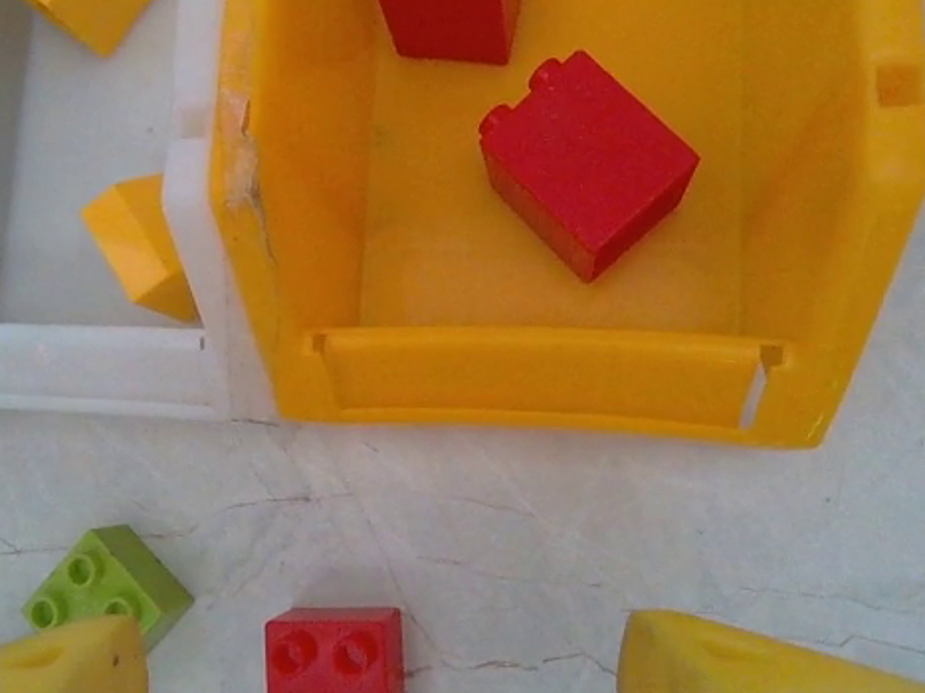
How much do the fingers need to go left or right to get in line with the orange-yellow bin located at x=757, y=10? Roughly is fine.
Just about 9 cm to the right.
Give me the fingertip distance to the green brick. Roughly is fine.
Approximately 14 cm.
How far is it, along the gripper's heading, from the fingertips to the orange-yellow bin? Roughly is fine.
Looks like 14 cm.
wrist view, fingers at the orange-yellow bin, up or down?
Up in the wrist-cam view.
